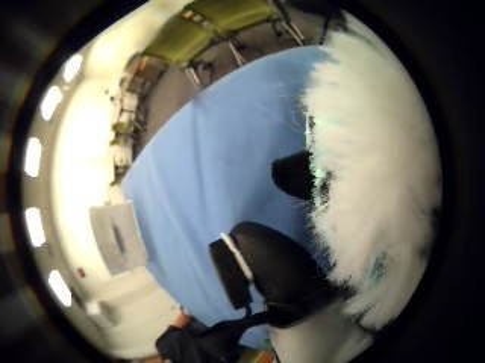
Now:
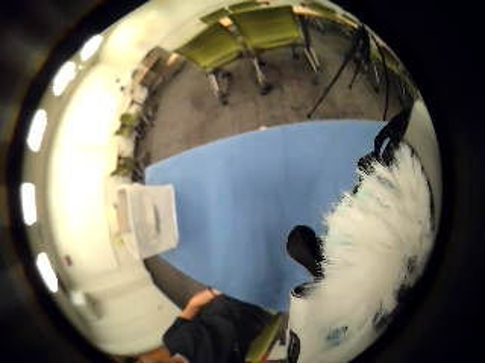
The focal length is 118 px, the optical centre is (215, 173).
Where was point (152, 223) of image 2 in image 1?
[114, 243]
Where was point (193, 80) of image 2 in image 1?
[177, 78]
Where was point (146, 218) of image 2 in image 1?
[107, 240]
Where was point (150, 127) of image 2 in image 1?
[143, 132]
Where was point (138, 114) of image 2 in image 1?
[130, 121]
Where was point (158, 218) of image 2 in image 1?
[120, 237]
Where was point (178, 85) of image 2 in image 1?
[164, 85]
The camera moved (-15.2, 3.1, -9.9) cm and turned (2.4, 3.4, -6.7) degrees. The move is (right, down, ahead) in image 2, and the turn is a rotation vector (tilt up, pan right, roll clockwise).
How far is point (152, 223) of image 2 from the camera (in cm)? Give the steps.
In image 1: (114, 243)
Lens distortion: too large to triangulate
Depth by eye ≈ 32.3 cm
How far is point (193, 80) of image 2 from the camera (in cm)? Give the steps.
In image 1: (177, 78)
Lens distortion: too large to triangulate
Depth by eye ≈ 161.2 cm
